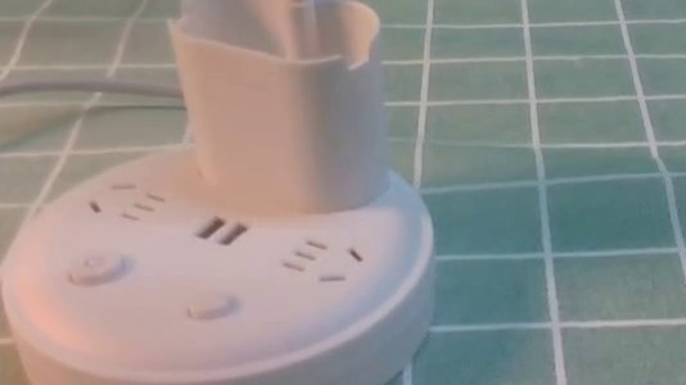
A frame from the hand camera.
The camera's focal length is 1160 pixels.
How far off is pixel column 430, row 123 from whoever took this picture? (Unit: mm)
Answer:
Close to 487 mm.
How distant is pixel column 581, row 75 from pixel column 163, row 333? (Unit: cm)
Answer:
24.3 cm
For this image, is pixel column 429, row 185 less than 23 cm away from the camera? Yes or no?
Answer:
No
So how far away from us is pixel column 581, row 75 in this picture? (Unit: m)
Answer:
0.508 m from the camera.
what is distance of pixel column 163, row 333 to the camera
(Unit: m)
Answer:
About 0.346 m from the camera.
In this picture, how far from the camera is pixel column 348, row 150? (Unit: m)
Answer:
Its depth is about 0.376 m.
